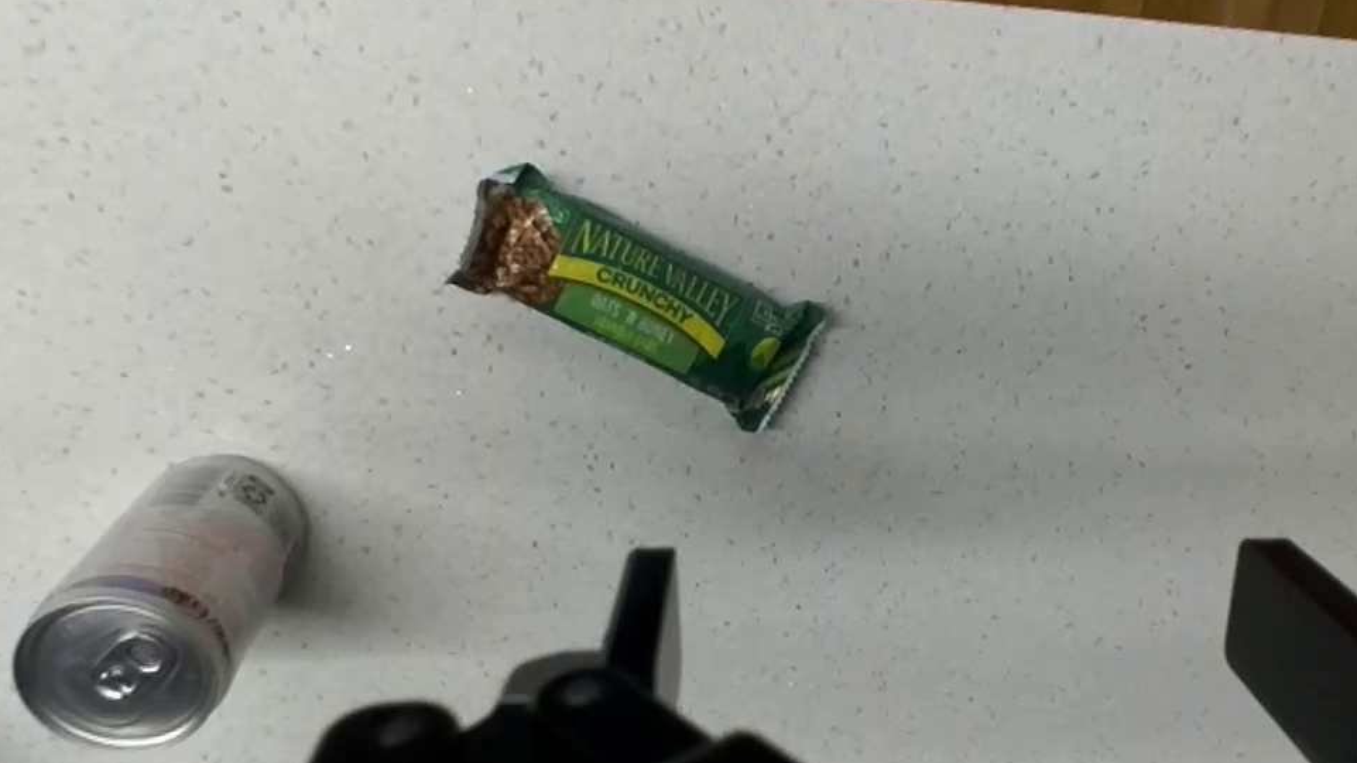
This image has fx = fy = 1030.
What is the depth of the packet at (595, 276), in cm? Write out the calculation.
Real size ≈ 13.1 cm
Opposite edges: (473, 218), (800, 376)
Size in pixels = √((800 - 473)² + (376 - 218)²) = 363 px
Depth = focal length × real size / size in pixels = 1030 × 13.1 / 363 = 37.2 cm
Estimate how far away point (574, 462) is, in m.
0.41
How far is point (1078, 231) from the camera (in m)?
0.40
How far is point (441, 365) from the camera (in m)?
0.38
